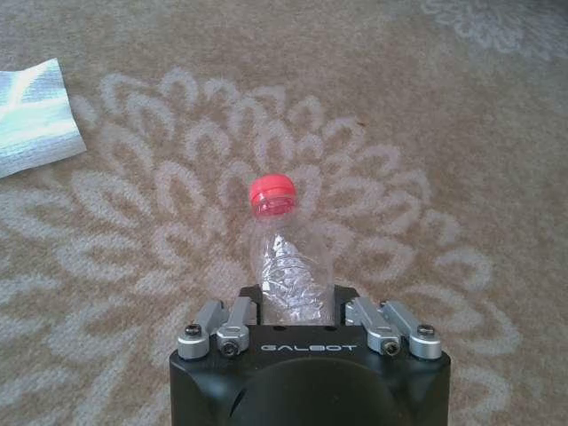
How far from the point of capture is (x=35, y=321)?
0.207 meters

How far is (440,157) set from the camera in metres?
0.356

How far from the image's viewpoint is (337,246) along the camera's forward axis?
276mm

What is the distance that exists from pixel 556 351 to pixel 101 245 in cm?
34.9

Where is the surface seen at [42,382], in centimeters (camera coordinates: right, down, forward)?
(-13.3, 9.3, 19.2)

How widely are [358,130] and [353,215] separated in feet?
0.347

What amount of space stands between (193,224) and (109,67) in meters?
0.194

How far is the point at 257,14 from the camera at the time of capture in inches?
16.98

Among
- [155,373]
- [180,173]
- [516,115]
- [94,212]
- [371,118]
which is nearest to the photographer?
[155,373]

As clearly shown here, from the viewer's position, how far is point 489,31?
52.5 cm

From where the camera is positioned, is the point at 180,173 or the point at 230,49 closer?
the point at 180,173

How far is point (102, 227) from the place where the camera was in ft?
0.809

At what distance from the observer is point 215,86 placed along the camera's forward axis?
1.137ft

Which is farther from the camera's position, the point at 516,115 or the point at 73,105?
the point at 516,115

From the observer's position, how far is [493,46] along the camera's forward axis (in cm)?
50.3

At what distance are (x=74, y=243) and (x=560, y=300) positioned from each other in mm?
387

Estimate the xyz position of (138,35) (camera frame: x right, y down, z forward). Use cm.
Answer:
(-15.0, -19.3, 36.6)

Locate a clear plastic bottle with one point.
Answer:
(288, 267)
